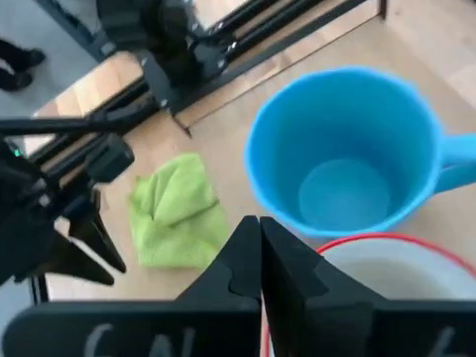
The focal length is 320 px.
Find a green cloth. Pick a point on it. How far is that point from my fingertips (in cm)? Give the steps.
Where the fingertips would meet: pixel (257, 232), depth ≈ 10.9 cm
Green cloth: pixel (178, 222), depth ≈ 41.5 cm
Forward = object depth - fingertip depth = 41.5 - 10.9 = 30.6 cm
Right of the fingertips ≈ -7.2 cm
Down from the fingertips ≈ 3.9 cm
Straight-line distance = √(forward² + right² + down²) = √(30.6² + (-7.2)² + 3.9²) = 31.7 cm
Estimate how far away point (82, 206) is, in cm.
25.7
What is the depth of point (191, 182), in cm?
43.0
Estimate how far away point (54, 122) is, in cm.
46.5
